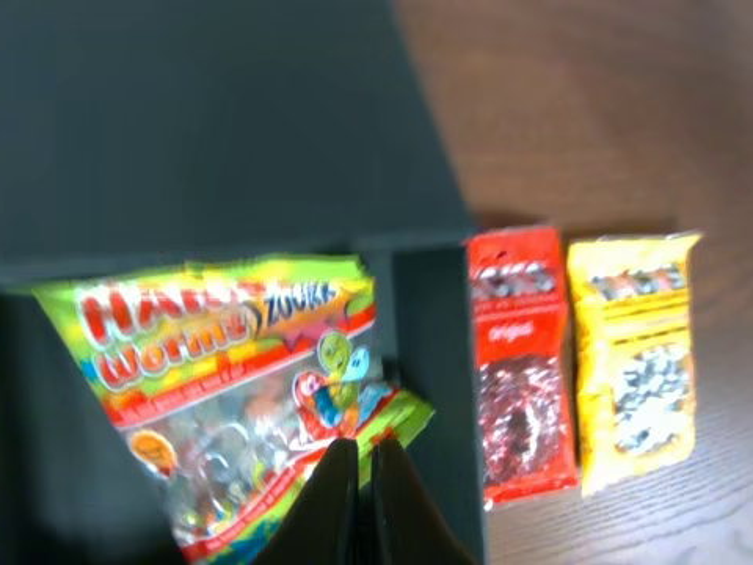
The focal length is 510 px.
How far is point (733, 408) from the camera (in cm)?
42.5
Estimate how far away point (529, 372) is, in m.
0.299
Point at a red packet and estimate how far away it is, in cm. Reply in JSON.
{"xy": [516, 264], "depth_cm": 31.2}
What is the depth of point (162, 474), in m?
0.230
